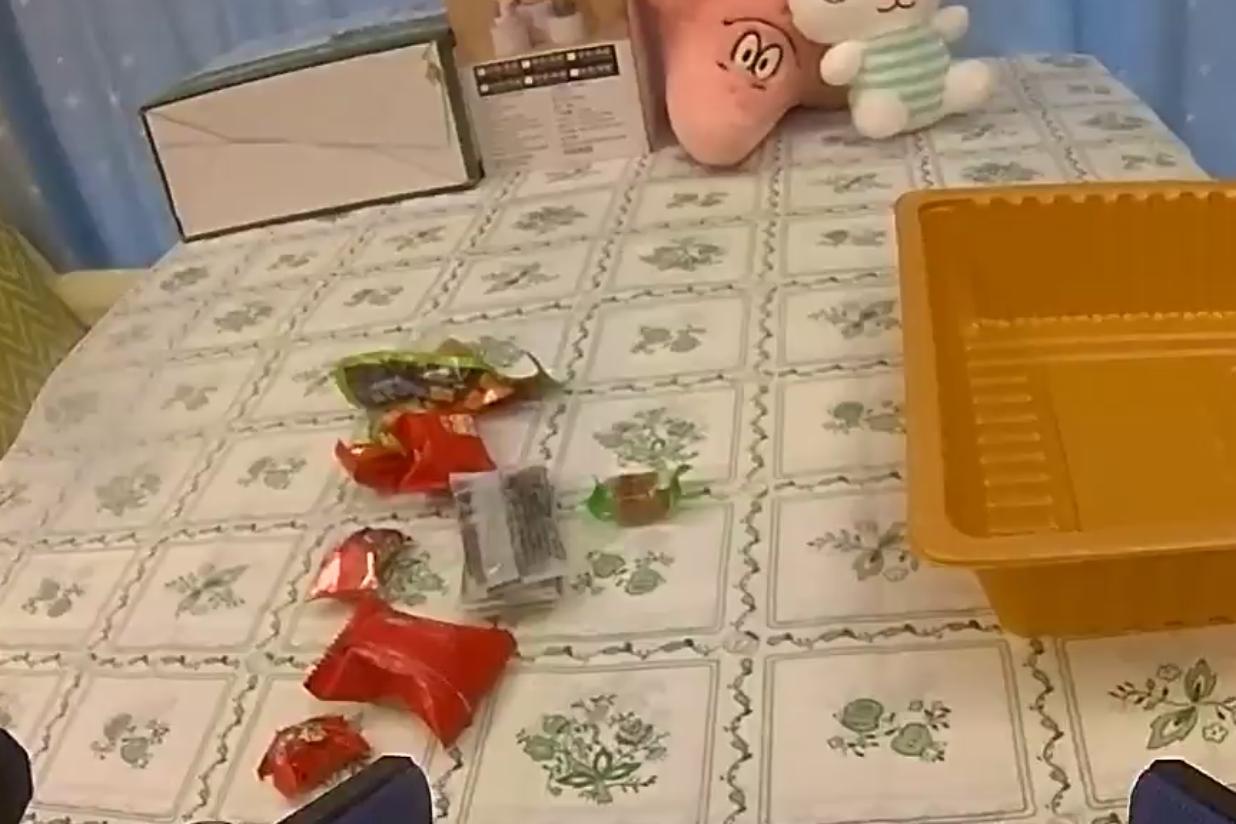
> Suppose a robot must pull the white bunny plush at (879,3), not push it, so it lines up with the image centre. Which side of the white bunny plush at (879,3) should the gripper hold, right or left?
Left
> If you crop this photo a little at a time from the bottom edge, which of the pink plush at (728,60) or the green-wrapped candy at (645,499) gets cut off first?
The green-wrapped candy
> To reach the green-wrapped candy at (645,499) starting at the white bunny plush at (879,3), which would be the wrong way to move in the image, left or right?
Right
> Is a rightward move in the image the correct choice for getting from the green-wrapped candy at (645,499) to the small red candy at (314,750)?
No
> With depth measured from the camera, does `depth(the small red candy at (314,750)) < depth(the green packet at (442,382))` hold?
Yes
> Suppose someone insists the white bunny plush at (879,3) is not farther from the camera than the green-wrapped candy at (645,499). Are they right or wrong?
Wrong
